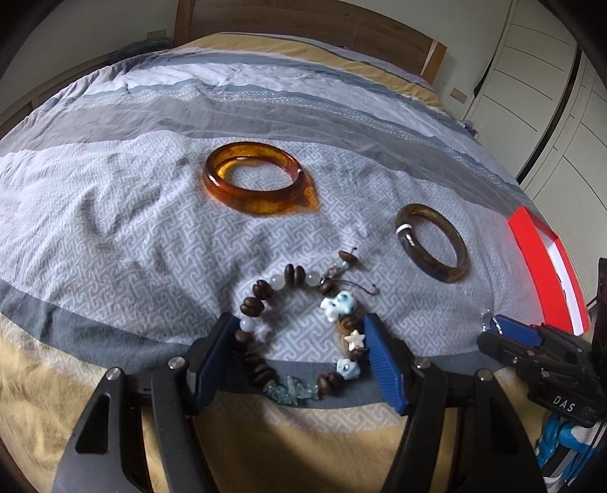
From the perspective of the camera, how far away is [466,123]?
1.247 metres

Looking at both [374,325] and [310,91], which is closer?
[374,325]

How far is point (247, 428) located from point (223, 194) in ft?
0.419

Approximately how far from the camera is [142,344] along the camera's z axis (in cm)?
8.0

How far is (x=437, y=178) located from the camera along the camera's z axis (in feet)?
0.809

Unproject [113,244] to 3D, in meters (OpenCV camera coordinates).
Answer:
(-0.105, -0.006, 0.100)

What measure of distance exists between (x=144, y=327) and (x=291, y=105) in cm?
32.2

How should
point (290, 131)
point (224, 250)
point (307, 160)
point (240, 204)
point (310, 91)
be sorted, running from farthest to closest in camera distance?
point (310, 91)
point (290, 131)
point (307, 160)
point (240, 204)
point (224, 250)

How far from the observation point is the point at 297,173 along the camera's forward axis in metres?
0.160

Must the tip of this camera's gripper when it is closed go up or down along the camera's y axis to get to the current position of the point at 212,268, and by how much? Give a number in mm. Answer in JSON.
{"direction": "up", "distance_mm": 28}

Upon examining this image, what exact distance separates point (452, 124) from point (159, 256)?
1.122 meters

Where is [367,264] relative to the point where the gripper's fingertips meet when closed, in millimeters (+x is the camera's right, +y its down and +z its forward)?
(40, -30, 2)

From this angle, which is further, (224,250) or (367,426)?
(224,250)

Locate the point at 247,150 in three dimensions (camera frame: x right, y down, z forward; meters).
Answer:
(-0.043, -0.084, 0.170)

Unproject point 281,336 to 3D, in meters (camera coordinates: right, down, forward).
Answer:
(-0.008, 0.036, 0.098)

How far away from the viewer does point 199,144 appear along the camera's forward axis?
16.8 centimetres

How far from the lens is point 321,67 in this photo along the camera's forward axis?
70.5 cm

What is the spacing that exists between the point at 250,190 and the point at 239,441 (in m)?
0.134

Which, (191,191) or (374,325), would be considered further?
(191,191)

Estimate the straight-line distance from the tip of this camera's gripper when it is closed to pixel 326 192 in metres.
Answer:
0.091

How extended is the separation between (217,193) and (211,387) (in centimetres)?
11.1

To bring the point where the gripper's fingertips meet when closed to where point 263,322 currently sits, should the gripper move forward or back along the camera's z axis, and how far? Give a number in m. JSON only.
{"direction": "back", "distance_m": 0.030}

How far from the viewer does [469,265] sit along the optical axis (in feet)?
0.543

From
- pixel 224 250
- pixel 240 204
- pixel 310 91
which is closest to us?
pixel 224 250

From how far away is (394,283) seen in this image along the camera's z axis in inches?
5.06

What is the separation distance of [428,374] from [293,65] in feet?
2.891

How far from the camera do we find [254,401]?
3.16 inches
